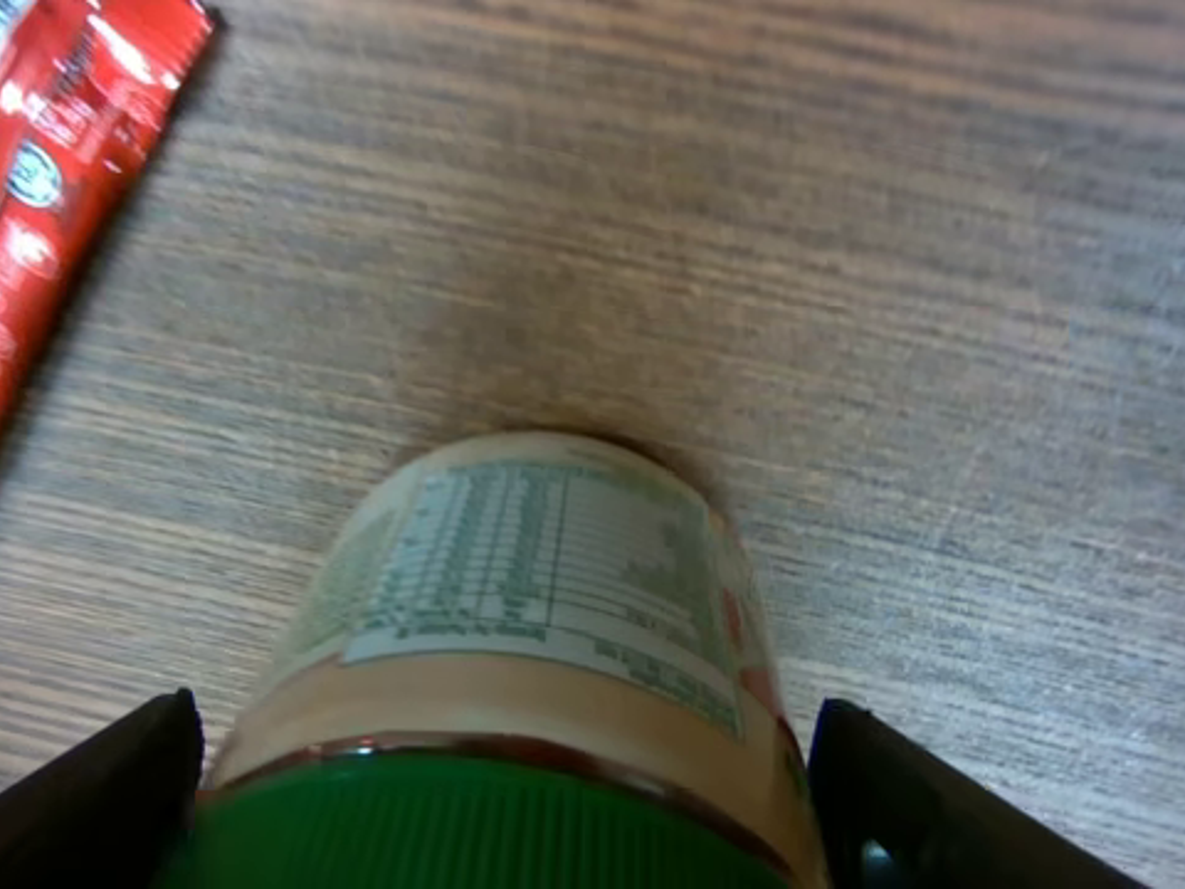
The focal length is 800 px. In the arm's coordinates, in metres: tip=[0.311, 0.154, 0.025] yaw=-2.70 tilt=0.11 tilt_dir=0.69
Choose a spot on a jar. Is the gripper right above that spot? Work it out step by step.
Jar: at (524, 593)
Going straight down, the gripper lands at: (528, 560)
Gap right in the picture ≈ 0.003 m
Gap up in the picture ≈ 0.024 m (as if seen from straight overhead; perspective puts the point's pixel below the landing spot)
Picture right, in the arm's axes = (cos(yaw), sin(yaw)) = (cos(-2.70), sin(-2.70)) = (-0.904, -0.427)
Picture up, in the arm's axes = (-sin(yaw), cos(yaw)) = (0.427, -0.904)
Move = gap right * picture right + gap up * picture up = 0.003 * (-0.904, -0.427) + 0.024 * (0.427, -0.904) = (0.008, -0.023) m
Target = tip + move = (0.311, 0.154) + (0.008, -0.023) = (0.319, 0.131) m
Distance to move = sqrt(0.008^2 + (-0.023)^2) = 0.024 m
Lined up (within 0.02 m)? 0.024 >= 0.02, so no
